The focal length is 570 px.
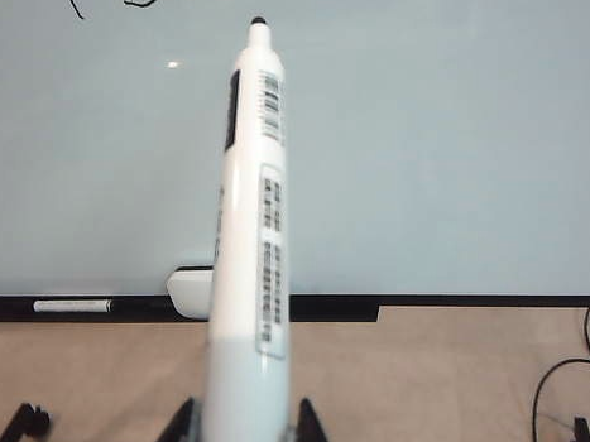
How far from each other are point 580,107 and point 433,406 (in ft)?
3.30

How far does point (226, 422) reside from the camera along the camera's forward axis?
0.09m

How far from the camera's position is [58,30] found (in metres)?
0.53

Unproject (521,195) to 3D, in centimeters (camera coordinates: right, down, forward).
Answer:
(21.5, -2.5, 54.5)

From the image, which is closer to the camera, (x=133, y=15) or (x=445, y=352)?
(x=133, y=15)

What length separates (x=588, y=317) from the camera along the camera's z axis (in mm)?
1452

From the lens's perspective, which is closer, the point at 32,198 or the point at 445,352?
the point at 32,198

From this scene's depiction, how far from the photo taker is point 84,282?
733 millimetres

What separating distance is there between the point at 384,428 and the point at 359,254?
0.82m

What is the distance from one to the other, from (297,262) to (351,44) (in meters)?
0.26

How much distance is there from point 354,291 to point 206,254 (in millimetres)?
175

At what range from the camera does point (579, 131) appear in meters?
0.50

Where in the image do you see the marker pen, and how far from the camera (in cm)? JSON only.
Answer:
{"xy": [249, 267], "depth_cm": 10.9}

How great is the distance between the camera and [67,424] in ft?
4.94

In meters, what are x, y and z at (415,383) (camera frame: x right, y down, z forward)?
(0.288, 0.388, 1.400)

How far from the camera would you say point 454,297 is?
0.64 meters

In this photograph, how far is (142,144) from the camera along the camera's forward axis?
587 mm

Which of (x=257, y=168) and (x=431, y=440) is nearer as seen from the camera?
(x=257, y=168)
